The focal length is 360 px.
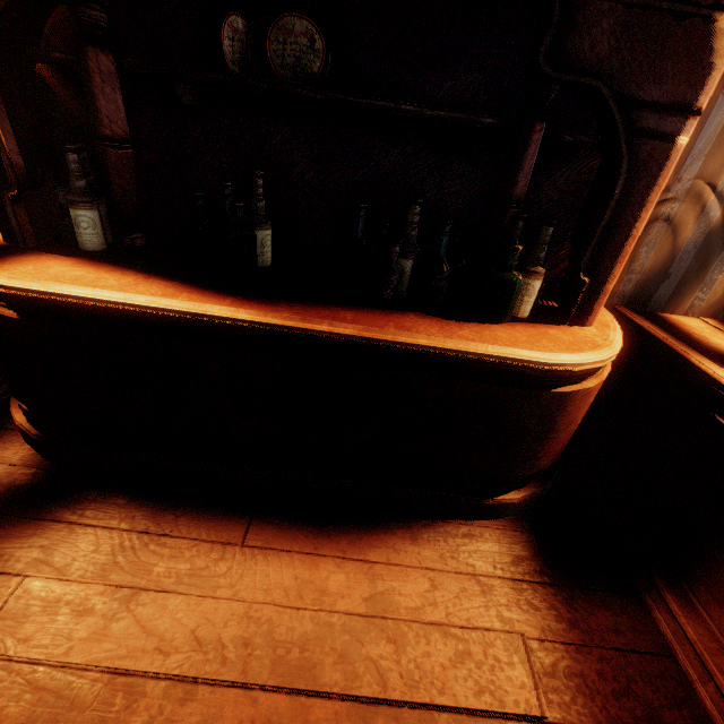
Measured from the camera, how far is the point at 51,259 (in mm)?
1671

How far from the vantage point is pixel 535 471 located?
6.16ft

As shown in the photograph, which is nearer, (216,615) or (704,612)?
(216,615)

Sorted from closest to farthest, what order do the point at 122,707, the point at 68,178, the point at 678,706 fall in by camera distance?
the point at 122,707 < the point at 678,706 < the point at 68,178

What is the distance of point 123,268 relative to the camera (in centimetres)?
169

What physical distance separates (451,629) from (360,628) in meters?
0.37

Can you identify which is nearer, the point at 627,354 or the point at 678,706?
the point at 678,706

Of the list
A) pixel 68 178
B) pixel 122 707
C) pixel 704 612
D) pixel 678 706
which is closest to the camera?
pixel 122 707

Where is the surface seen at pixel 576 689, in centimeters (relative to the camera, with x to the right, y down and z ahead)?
(80, 122, 135)

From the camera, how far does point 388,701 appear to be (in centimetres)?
125

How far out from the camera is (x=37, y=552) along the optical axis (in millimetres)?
1504

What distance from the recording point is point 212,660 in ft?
4.16

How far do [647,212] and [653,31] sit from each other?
63 centimetres

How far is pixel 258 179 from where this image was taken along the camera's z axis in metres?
1.68

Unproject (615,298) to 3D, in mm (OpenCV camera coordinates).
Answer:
(1524, -383, 2172)

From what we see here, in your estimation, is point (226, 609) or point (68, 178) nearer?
point (226, 609)

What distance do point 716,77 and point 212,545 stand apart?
273cm

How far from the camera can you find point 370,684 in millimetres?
1262

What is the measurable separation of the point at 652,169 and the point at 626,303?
927 millimetres

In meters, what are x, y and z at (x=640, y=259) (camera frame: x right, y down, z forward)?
(1.58, -0.58, 2.05)

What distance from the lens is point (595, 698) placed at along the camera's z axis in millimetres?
1333

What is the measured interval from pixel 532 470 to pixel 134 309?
1.98 metres

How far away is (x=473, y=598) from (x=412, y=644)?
36 cm
